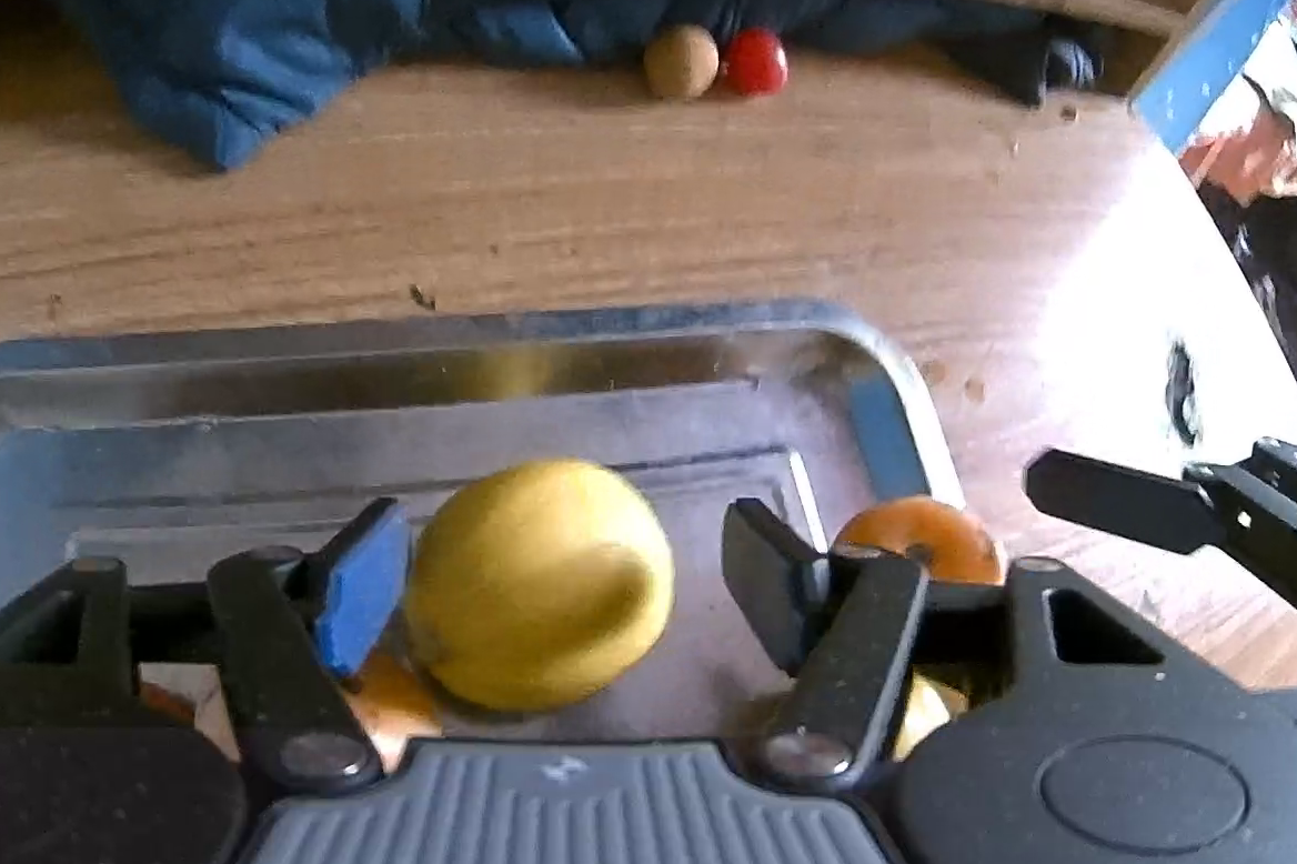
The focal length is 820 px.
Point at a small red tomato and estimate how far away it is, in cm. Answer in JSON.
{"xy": [753, 59], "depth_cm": 30.7}
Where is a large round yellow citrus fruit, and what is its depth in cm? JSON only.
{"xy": [543, 575], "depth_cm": 14.2}
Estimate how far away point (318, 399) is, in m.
0.217
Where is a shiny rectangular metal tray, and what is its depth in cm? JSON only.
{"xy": [184, 450], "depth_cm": 20.5}
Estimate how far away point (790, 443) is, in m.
0.240
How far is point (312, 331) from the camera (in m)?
0.216
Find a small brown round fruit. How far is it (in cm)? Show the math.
Pixel: (684, 54)
Edges: (643, 62), (719, 62)
Apparent span = 719 - 643 = 76 px
Real span ≈ 2.9 cm
Depth = focal length · real span / apparent span = 820 · 2.9 / 76 = 31.3 cm
